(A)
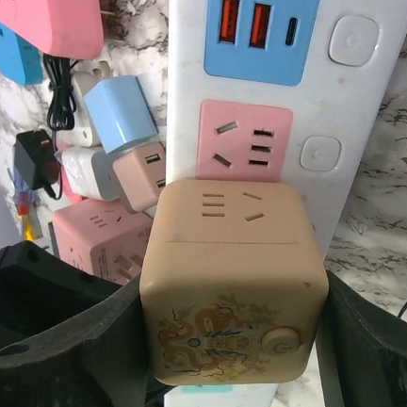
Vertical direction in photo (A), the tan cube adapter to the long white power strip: up.
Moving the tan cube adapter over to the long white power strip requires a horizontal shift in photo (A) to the right.
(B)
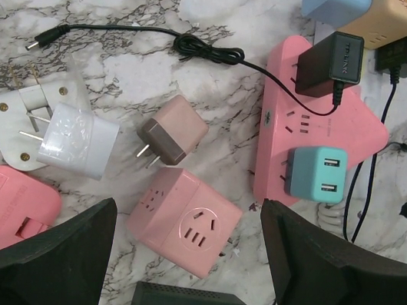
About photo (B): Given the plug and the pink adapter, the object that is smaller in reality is the plug.
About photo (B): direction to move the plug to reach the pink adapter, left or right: left
